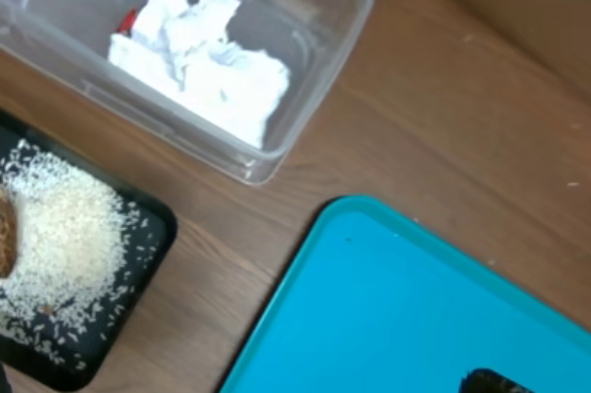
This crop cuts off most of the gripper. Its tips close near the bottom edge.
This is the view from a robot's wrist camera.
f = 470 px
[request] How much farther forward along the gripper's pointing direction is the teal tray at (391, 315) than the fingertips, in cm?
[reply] 32
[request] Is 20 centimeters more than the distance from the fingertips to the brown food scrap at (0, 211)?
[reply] No
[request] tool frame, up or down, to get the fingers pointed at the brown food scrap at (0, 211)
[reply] down
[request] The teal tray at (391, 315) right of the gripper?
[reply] Yes
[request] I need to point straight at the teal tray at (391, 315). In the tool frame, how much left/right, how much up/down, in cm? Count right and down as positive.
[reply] 16, 23
